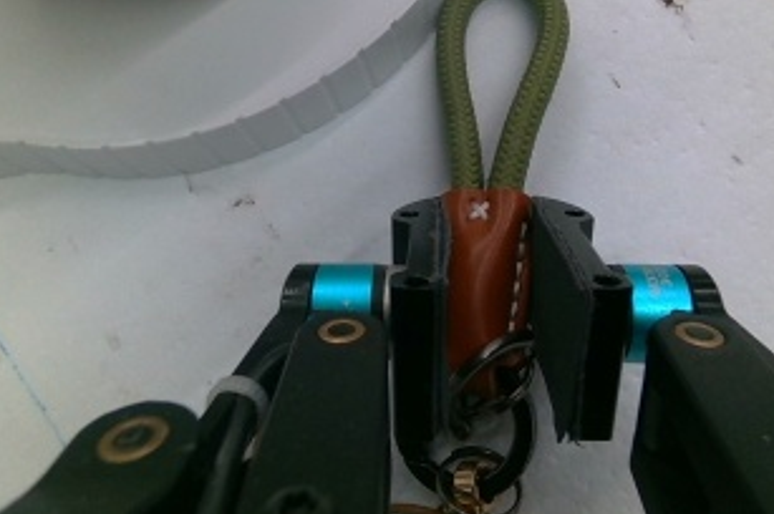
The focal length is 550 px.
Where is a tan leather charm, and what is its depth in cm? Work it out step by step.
Location: (487, 212)
Endpoints: (486, 190), (486, 346)
Apparent size = 346 - 190 = 156 px
Physical size: about 2.6 cm
Distance = focal length * physical size / apparent size = 550 * 2.6 / 156 = 9.2 cm
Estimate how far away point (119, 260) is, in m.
0.127
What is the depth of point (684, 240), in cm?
11.7
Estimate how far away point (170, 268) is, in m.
0.126
